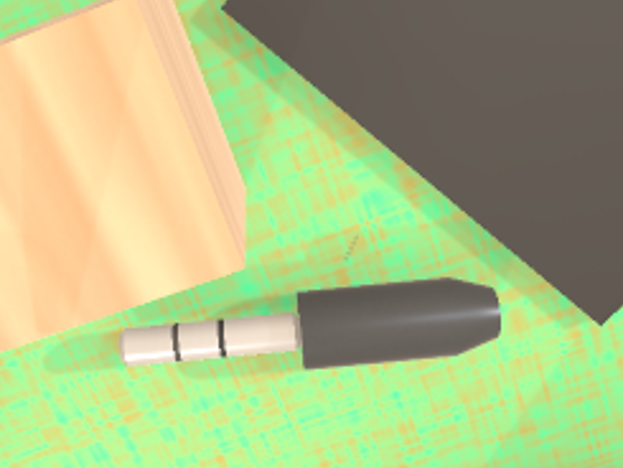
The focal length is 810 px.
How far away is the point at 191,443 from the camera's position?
0.148m

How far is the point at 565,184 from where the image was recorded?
0.133 m

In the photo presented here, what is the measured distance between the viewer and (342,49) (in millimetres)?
123

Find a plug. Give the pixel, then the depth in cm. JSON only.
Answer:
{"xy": [339, 326], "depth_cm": 12.8}

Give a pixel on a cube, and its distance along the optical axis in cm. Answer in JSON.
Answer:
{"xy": [69, 166], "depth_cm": 9.4}

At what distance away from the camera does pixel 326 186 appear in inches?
5.23

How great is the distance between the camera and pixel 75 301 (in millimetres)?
100

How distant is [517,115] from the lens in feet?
0.421

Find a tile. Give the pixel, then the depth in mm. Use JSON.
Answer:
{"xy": [596, 6], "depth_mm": 123}

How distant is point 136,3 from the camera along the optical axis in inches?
3.48
